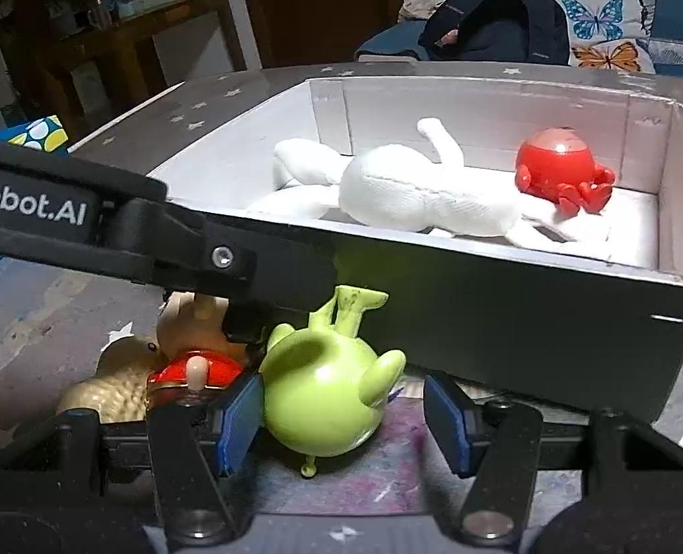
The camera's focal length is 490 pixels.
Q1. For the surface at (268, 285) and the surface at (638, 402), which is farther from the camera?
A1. surface at (638, 402)

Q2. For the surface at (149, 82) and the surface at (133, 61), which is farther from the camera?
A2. surface at (149, 82)

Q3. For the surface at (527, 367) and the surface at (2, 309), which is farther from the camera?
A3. surface at (2, 309)

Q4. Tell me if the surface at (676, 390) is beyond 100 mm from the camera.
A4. Yep

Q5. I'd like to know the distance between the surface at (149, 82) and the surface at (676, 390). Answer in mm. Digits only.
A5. 3345

